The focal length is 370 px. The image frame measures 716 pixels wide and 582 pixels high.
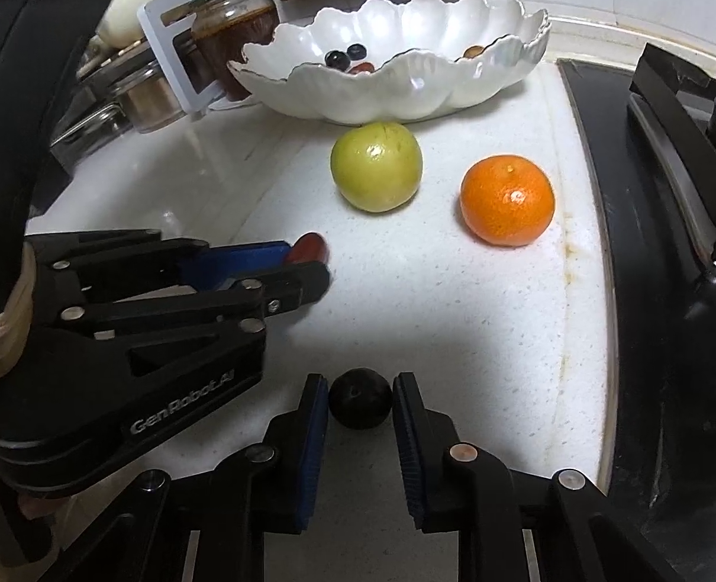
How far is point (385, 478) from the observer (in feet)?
0.378

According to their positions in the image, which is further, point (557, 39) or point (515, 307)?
point (557, 39)

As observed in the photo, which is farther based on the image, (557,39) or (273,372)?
(557,39)

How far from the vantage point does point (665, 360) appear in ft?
0.342

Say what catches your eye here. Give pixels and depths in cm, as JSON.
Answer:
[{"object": "small dark round fruit", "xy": [359, 399], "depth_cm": 11.8}]

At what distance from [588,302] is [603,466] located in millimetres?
71

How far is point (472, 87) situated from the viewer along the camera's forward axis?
0.655 feet

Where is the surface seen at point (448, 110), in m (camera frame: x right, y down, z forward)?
(0.064, -0.128, 0.231)

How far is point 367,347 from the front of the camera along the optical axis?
149mm

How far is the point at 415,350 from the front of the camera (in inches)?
5.64

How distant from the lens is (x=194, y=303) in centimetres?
10.2

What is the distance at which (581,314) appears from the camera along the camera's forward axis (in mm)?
133

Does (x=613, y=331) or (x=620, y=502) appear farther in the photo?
(x=613, y=331)

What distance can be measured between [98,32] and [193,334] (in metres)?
0.523

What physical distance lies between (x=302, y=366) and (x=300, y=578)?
0.087m

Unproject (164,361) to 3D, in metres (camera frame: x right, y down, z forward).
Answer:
(-0.049, 0.018, 0.082)

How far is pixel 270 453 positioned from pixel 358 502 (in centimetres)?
5.3

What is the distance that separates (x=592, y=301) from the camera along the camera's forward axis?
0.135 m
